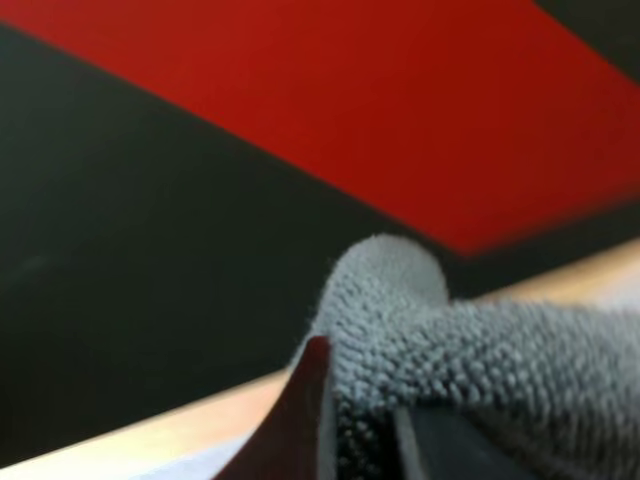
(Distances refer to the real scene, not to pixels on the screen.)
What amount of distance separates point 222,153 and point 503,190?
0.258 meters

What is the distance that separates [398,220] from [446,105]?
0.447 feet

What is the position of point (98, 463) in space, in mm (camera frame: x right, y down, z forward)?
(-192, 180, 516)

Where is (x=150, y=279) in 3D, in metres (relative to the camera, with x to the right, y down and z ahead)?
(-0.187, 0.032, 0.648)

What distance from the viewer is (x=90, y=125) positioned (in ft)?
1.654

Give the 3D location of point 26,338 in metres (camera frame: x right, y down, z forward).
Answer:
(-0.351, 0.104, 0.718)

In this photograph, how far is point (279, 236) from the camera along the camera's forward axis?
24.25 inches

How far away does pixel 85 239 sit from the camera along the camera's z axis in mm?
602

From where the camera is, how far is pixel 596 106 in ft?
1.598

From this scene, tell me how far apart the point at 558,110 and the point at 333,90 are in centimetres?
18.1

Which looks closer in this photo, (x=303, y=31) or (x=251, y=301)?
(x=303, y=31)

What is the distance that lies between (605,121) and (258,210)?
0.314m

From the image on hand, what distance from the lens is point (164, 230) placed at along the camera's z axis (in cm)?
59.5

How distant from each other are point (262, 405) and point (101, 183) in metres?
0.251

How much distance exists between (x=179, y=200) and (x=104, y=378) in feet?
0.674

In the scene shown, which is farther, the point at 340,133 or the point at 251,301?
the point at 251,301

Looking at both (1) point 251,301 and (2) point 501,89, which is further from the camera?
(1) point 251,301

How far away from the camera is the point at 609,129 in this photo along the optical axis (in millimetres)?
506

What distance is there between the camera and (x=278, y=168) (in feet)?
1.783

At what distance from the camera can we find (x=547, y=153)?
528mm

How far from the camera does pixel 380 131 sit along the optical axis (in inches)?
20.20
